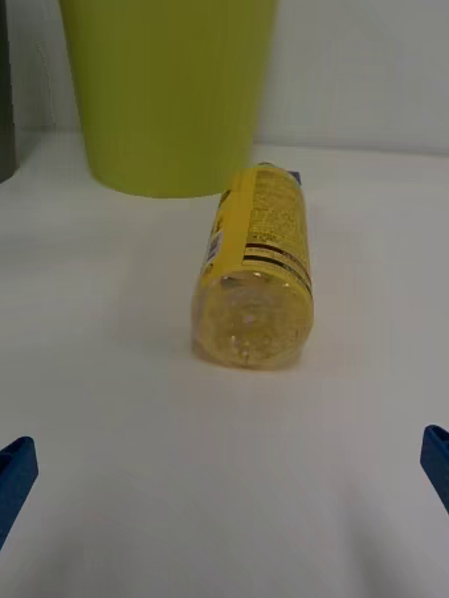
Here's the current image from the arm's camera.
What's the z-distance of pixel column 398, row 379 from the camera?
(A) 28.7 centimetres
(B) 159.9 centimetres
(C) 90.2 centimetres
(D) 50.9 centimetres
(A)

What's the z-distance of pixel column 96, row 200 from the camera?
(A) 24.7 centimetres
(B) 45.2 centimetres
(B)

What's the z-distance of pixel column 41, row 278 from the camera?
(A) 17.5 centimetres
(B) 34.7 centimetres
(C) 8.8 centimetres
(B)

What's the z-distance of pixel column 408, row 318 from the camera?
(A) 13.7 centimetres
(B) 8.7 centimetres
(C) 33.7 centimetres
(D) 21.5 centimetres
(C)

